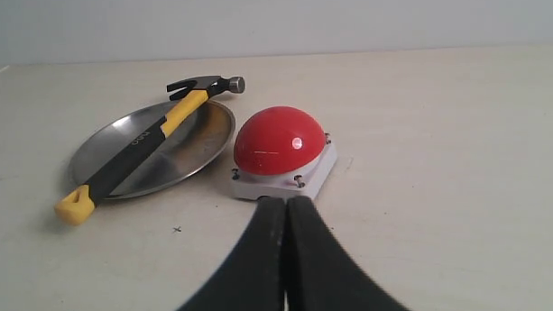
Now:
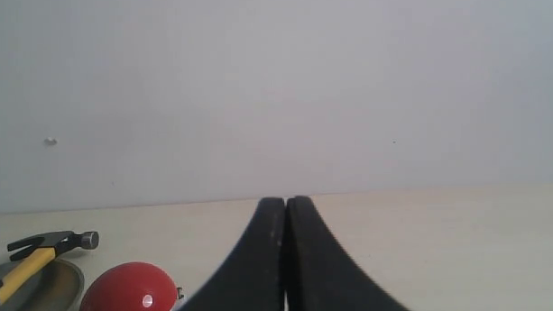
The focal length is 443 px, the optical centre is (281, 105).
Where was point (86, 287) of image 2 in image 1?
[238, 127]
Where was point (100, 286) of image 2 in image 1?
[251, 126]
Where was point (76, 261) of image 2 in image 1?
[226, 104]
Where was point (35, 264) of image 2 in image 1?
[191, 104]
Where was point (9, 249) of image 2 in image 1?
[168, 90]
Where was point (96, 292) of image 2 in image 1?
[248, 132]
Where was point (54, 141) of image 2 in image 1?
out of view
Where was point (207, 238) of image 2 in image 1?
[348, 88]
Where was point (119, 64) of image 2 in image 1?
out of view
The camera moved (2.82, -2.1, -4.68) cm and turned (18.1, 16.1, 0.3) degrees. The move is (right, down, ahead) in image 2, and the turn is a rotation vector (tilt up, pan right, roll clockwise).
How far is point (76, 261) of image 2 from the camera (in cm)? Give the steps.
Same point in image 1: (226, 104)
Lens distortion: small
With the camera's turn undone = (226, 104) rotated by (-18.1, -16.1, -0.3) degrees = (84, 256)
Shift in x = 84 - 76 = 8 px, too small to triangulate
Estimated depth ≈ 60.5 cm
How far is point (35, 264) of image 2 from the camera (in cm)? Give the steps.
Same point in image 1: (191, 104)
Lens distortion: small
With the camera's turn undone = (191, 104) rotated by (-18.1, -16.1, -0.3) degrees = (39, 259)
Shift in y = 259 - 264 = -5 px, too small to triangulate
Estimated depth ≈ 53.5 cm
